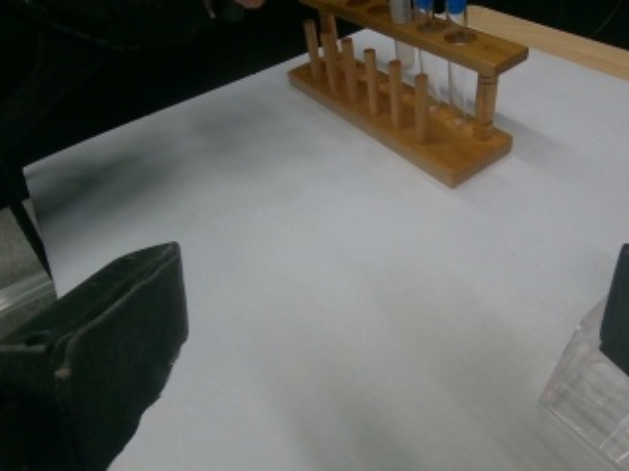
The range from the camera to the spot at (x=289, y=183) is 0.352 m.
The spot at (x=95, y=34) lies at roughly 0.296 m from the camera.
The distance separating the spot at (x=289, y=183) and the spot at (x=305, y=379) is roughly 0.170 m.
